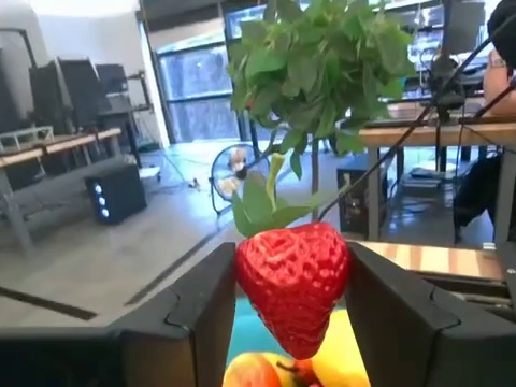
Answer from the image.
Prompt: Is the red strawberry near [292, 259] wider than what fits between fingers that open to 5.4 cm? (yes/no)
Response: no

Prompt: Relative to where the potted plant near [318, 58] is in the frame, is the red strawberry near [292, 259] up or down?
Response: down

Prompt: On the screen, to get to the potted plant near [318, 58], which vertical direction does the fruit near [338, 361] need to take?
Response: up

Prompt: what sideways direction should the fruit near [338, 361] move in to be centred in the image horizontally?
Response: left

